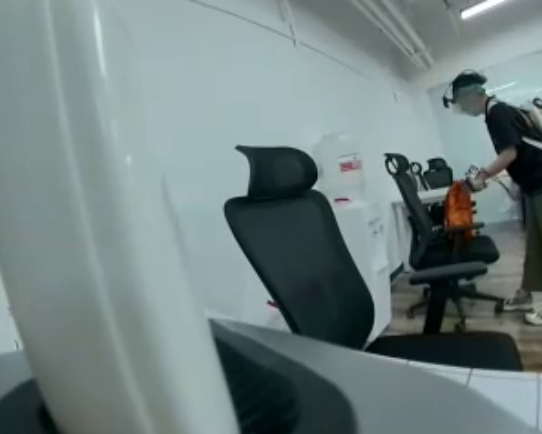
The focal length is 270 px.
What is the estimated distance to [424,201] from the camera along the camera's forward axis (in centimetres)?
296.3

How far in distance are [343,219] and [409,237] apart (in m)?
1.63

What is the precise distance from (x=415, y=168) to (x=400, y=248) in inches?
54.22

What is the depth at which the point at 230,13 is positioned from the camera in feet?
4.71

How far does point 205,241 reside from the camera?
1.18m

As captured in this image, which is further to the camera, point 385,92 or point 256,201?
point 385,92

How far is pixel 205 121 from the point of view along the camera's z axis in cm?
121.7

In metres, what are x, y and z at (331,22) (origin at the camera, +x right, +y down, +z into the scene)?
(0.742, -1.942, 2.554)

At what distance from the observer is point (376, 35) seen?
3.79 m

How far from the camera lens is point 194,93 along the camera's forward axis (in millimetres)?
1179

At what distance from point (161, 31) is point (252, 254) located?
1.13 m

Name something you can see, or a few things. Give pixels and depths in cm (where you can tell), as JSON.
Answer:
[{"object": "black office chair", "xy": [312, 243], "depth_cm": 86.2}, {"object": "person", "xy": [528, 186]}]

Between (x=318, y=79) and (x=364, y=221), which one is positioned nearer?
(x=364, y=221)

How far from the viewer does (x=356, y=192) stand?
180.9 centimetres

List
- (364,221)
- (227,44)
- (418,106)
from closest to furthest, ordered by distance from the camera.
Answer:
(227,44) < (364,221) < (418,106)

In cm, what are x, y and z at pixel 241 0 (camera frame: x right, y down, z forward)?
(-9.9, -142.4, 153.6)

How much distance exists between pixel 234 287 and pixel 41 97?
130.2 cm

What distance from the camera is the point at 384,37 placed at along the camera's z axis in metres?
4.13
